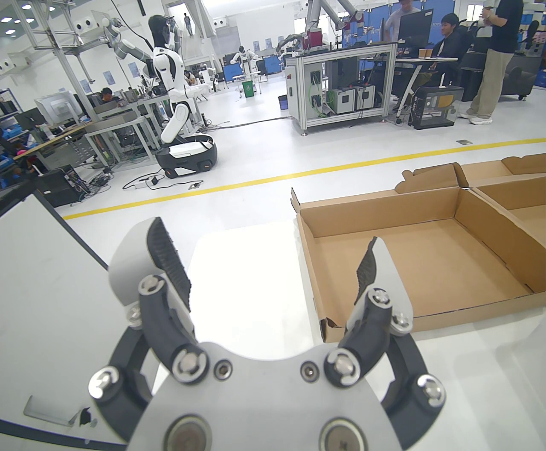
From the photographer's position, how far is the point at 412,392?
2.48 inches

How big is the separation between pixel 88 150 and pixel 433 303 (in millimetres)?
4649

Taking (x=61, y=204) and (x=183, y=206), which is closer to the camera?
(x=183, y=206)

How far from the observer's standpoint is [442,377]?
21.6 cm

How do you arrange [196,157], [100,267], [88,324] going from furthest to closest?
[196,157] > [100,267] > [88,324]

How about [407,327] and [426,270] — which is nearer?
[407,327]

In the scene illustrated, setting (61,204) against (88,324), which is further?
(61,204)

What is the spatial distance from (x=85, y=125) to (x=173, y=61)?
6.455 ft

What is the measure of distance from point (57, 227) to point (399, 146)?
2.79 metres

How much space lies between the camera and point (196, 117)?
3934 millimetres

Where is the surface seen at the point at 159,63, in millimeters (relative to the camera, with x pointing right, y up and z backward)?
(-1021, 1566, -1844)

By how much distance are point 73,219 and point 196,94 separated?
2004 mm

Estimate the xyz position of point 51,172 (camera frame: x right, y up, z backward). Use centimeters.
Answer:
(-268.0, 69.4, -235.9)

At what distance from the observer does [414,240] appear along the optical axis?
1.221 ft

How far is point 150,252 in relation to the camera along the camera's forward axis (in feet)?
0.27

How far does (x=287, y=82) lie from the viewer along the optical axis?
9.695 feet

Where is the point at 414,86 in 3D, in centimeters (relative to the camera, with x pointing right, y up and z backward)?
(195.9, 187.4, -254.6)

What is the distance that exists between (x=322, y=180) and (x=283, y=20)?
6.00 m

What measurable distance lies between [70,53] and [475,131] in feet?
18.66

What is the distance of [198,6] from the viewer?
4.98 metres

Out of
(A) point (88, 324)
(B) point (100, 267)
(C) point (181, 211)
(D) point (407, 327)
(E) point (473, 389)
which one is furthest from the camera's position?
(C) point (181, 211)

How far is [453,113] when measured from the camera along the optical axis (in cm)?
241.4

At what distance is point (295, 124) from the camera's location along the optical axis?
3.41 m
